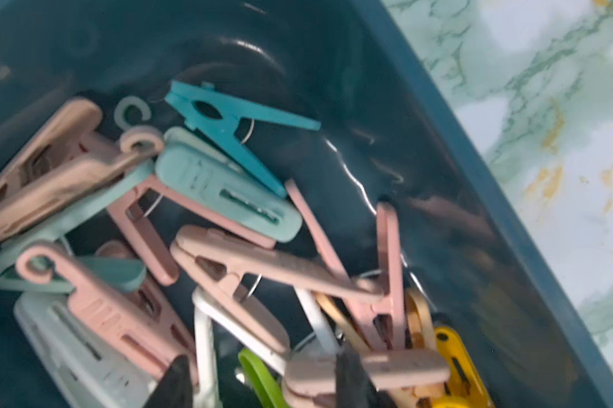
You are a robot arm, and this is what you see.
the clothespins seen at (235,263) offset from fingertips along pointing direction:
1.7 inches
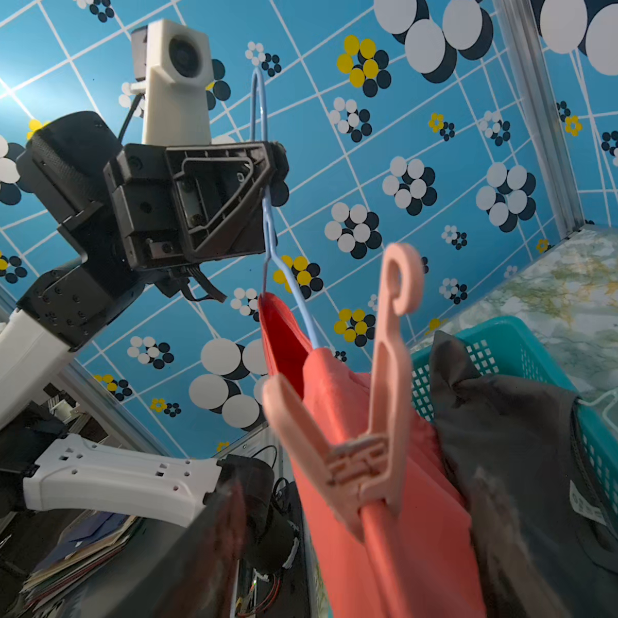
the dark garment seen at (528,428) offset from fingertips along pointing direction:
8.0 inches
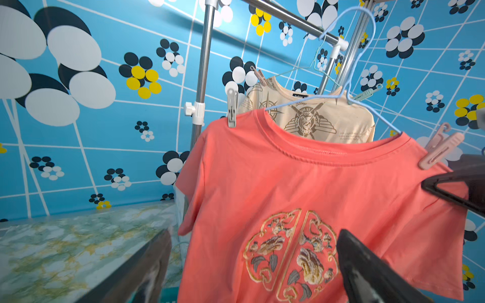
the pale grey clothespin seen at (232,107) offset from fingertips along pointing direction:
8.1 inches
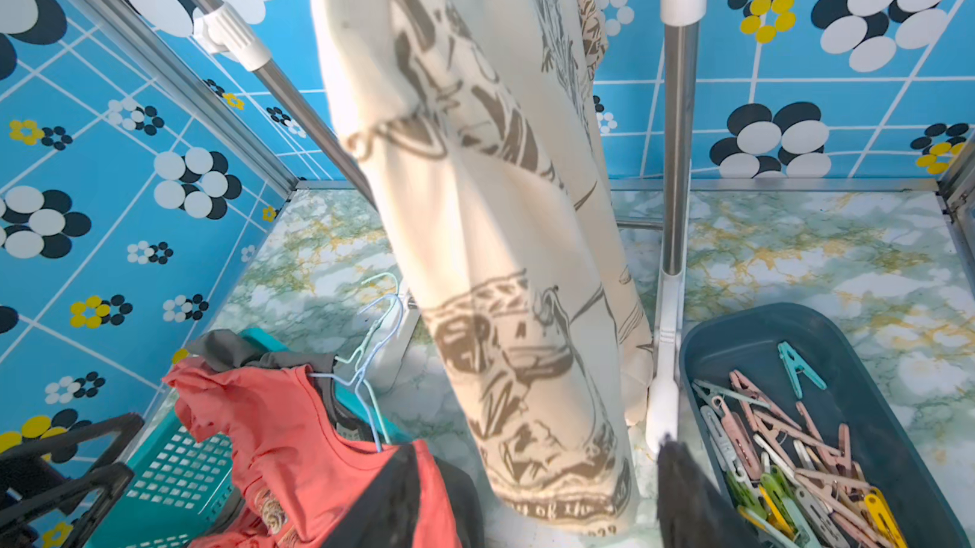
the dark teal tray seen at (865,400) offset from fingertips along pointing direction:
8.5 inches
